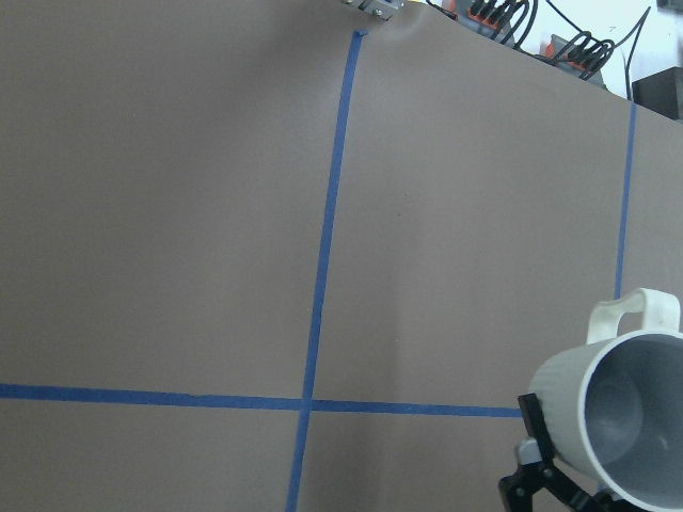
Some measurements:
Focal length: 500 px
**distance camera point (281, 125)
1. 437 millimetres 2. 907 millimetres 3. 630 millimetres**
1

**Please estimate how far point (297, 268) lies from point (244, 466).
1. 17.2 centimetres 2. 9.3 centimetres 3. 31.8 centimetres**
1

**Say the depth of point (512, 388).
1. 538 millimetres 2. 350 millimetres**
1

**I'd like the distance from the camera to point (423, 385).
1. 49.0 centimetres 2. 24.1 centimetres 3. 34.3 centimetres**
1

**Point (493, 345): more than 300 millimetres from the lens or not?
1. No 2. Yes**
2

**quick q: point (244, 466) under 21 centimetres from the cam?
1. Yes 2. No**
2

